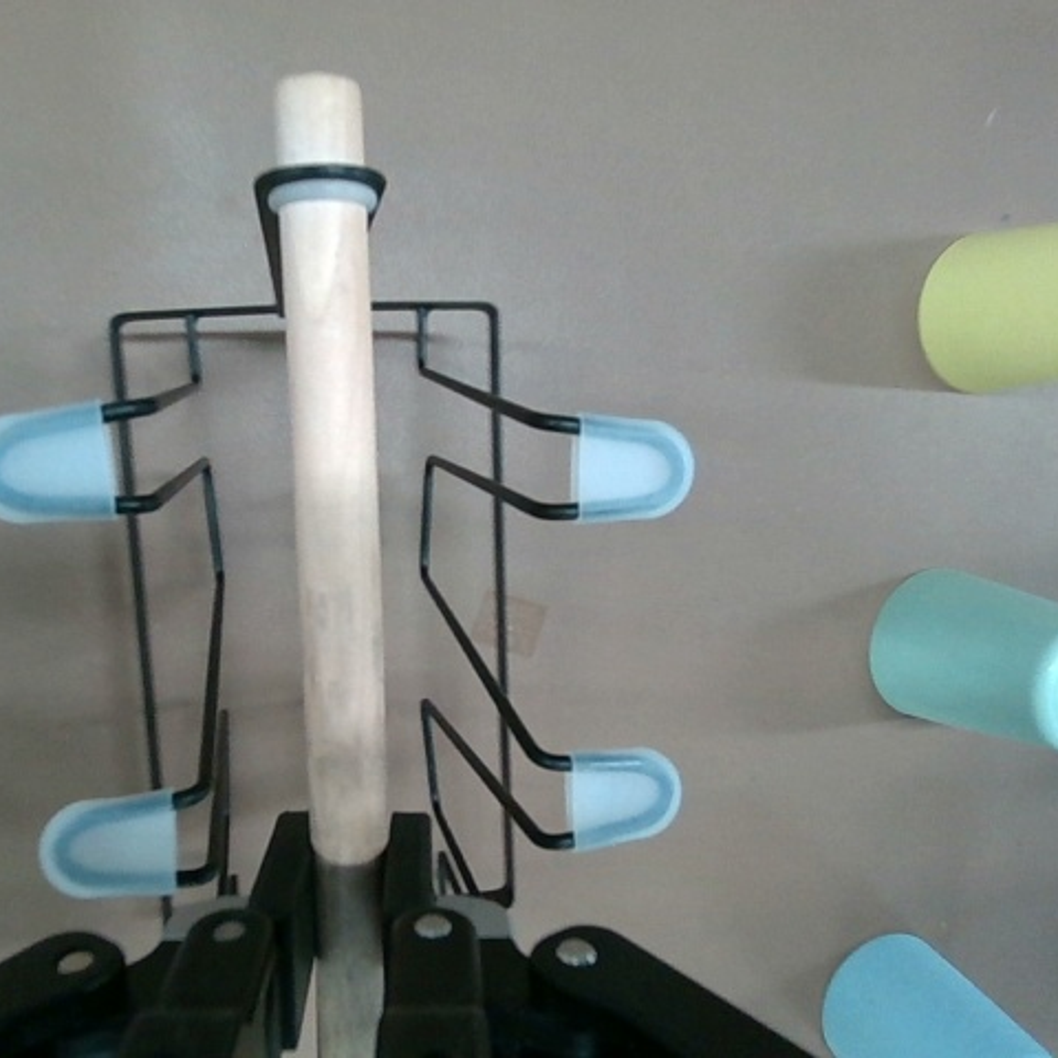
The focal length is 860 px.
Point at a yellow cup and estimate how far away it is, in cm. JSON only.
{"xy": [1010, 298], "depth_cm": 36.3}
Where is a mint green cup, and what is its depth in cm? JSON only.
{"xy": [970, 651], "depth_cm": 37.3}
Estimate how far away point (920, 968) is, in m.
0.42
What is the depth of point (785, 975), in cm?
43.2
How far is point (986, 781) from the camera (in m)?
0.45
